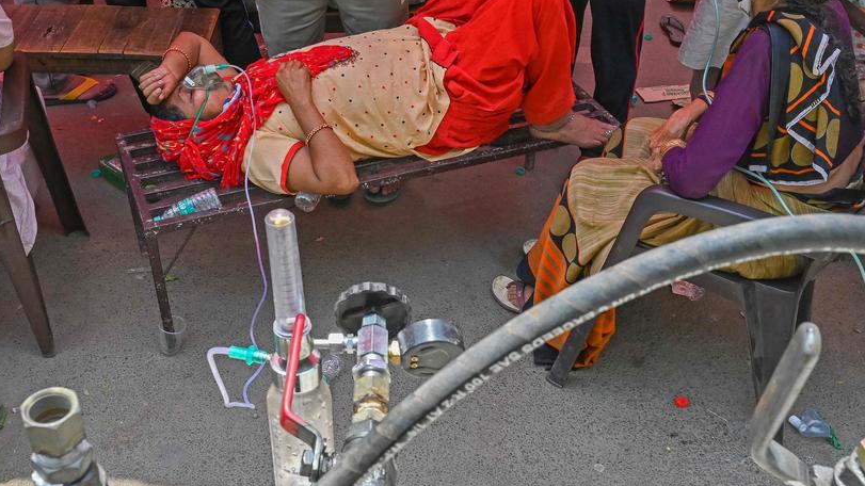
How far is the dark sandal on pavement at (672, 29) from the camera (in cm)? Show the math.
Edge pixels: (672, 15), (672, 46)
Actual size ≈ 17.9 cm
Apparent size = 46 - 15 = 31 px
Focal length ≈ 850 px
Depth = focal length * actual size / apparent size = 850 * 17.9 / 31 = 490.8 cm
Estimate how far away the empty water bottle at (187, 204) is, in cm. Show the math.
Edge pixels: (153, 220), (218, 196)
Actual size ≈ 23.4 cm
Apparent size = sqrt((218 - 153)^2 + (220 - 196)^2) = 69 px
Depth = focal length * actual size / apparent size = 850 * 23.4 / 69 = 288.3 cm
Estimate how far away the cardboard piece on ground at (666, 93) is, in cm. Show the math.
Edge pixels: (636, 94), (690, 93)
Actual size ≈ 28.3 cm
Apparent size = sqrt((690 - 636)^2 + (94 - 93)^2) = 54 px
Depth = focal length * actual size / apparent size = 850 * 28.3 / 54 = 445.5 cm
